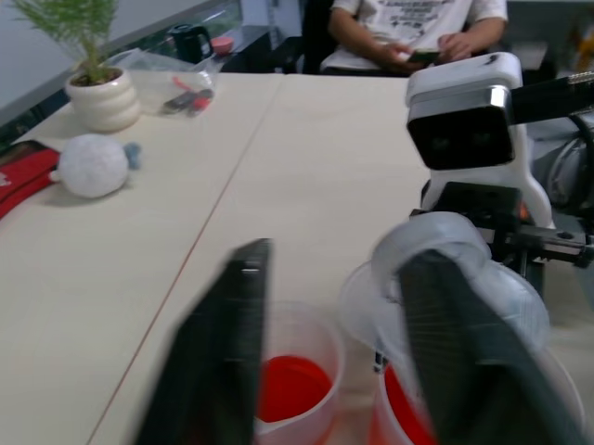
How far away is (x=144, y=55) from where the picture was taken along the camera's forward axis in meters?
0.680

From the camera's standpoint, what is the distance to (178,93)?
644 mm

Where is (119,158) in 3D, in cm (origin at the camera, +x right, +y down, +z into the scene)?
(-21.7, -8.3, 45.2)

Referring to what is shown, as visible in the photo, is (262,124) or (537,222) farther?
(262,124)

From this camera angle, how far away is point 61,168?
1.435ft

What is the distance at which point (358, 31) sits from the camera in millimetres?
1090

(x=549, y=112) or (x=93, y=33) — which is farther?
(x=93, y=33)

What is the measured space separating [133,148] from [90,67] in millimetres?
202

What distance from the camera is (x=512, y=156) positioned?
0.546 feet

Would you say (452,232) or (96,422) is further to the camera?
(96,422)

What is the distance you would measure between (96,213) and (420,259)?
44.4cm

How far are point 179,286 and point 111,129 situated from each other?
1.175 feet

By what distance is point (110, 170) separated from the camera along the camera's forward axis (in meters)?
0.446

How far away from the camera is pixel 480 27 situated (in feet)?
3.496

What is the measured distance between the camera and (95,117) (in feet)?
1.846

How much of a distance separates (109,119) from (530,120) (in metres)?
0.583

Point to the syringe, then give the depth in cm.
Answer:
[436, 228], 9.7 cm

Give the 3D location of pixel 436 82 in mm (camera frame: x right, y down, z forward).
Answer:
(62, -63, 160)
